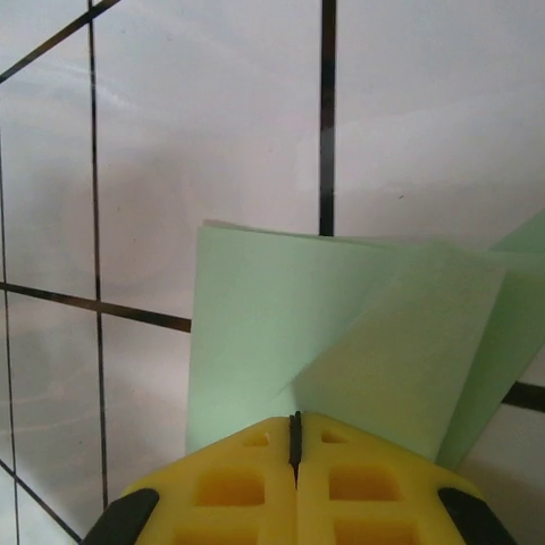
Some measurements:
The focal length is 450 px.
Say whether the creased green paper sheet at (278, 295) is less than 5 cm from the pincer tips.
Yes.
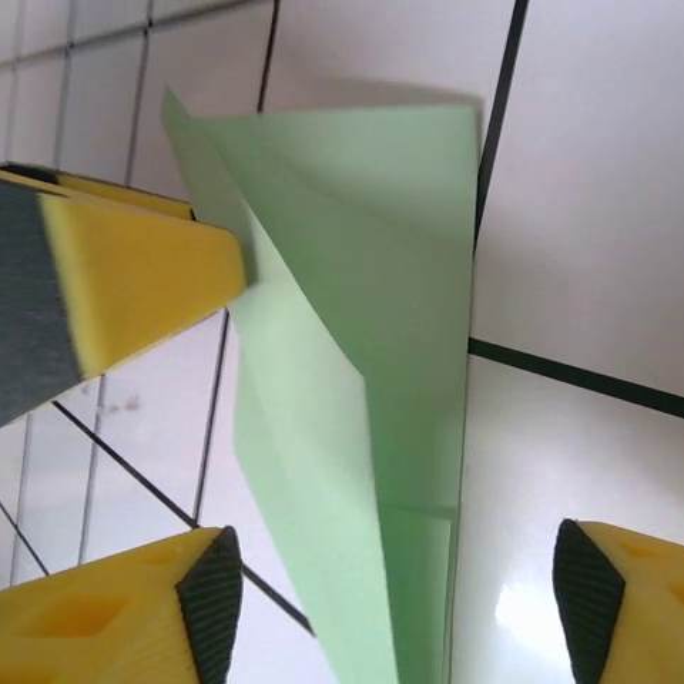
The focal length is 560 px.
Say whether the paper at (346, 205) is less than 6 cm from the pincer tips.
No.
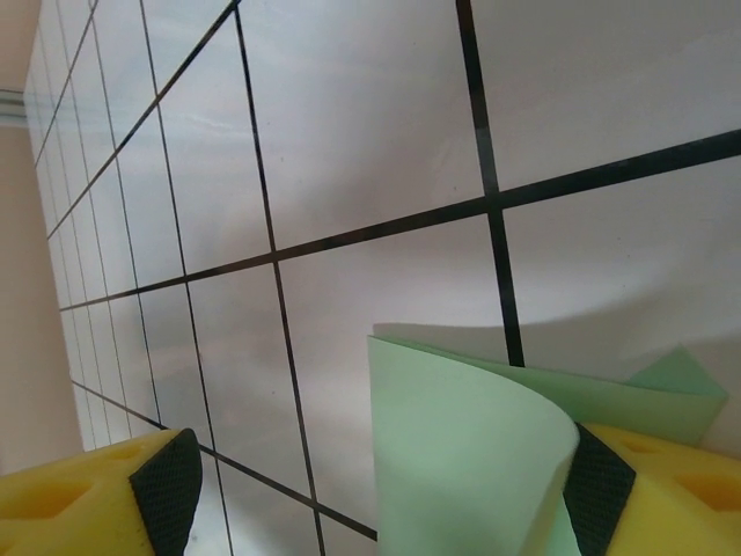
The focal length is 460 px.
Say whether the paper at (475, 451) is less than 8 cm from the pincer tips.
Yes.
